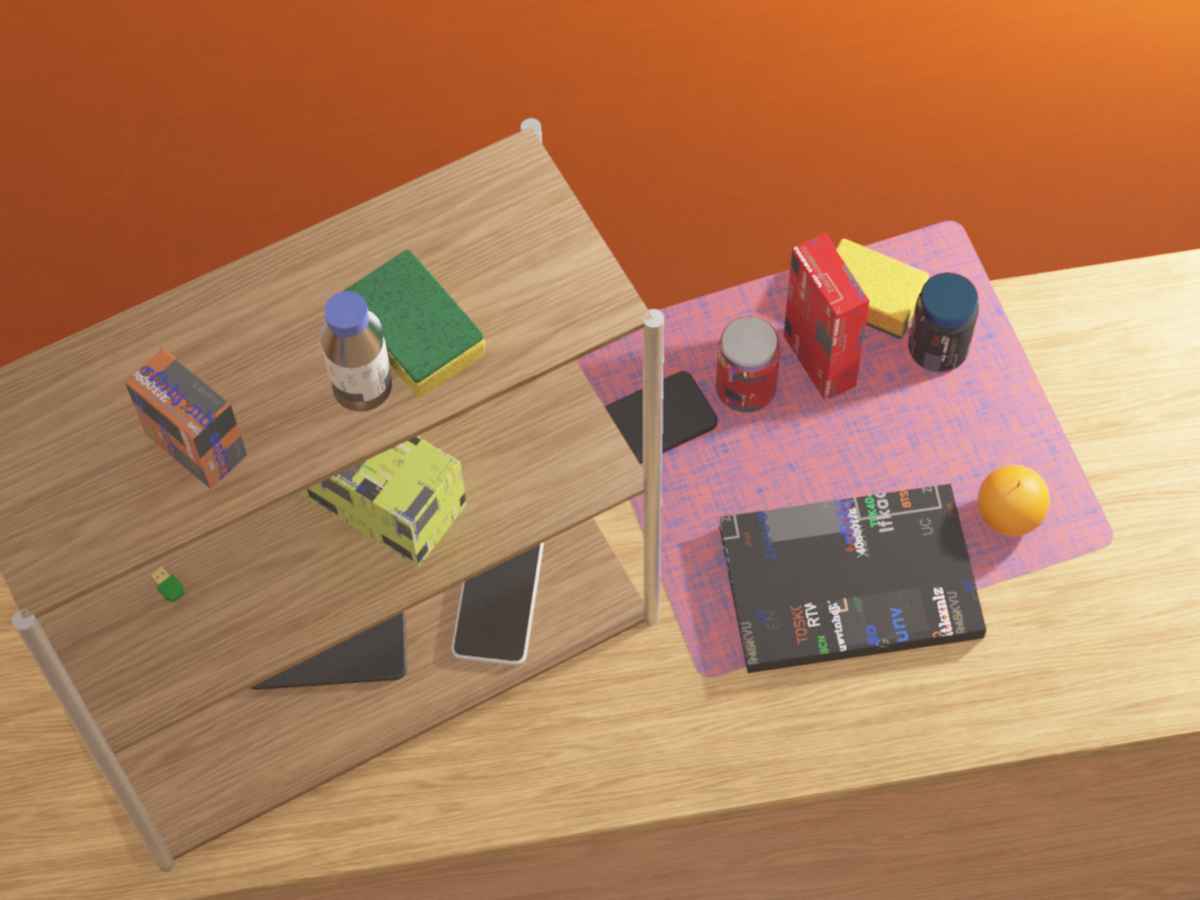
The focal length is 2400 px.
> Estimate depth: the bottle near (355,353).
1) 0.9 m 2) 0.5 m 3) 1.7 m
3
> What is the distance between the phone near (498,611) and the sponge near (419,323), measured point to point?
1) 0.3 m 2) 0.6 m 3) 1.2 m
2
> Depth reading at the phone near (498,611)?
1) 11.1 m 2) 6.6 m 3) 3.9 m 4) 2.3 m
4
> How far is the bottle near (355,353) to the surface at (126,611)?
1) 0.4 m 2) 0.2 m
1
> Give the depth of the box near (825,316) relative to the camera.
1) 2.3 m 2) 1.6 m 3) 3.2 m
1
